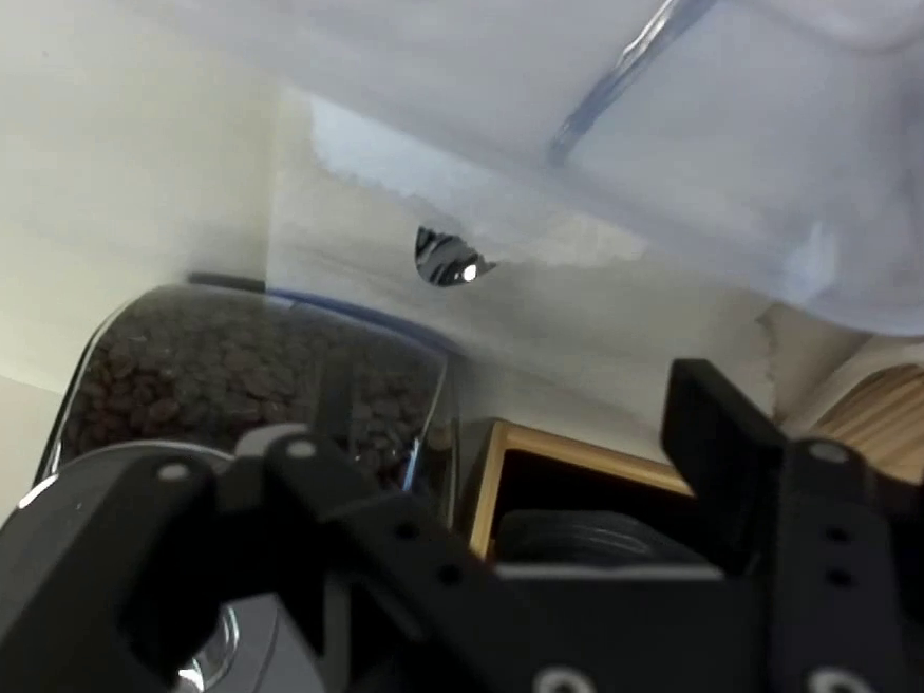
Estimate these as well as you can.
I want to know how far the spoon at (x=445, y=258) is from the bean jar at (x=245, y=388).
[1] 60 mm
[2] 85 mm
2

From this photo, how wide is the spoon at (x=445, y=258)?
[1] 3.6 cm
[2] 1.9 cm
2

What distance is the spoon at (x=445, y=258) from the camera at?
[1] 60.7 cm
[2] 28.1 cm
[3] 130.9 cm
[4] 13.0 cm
2

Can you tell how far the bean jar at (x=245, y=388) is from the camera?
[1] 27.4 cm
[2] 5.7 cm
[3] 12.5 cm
1

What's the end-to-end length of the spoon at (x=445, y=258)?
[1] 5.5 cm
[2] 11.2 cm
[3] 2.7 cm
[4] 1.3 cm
3

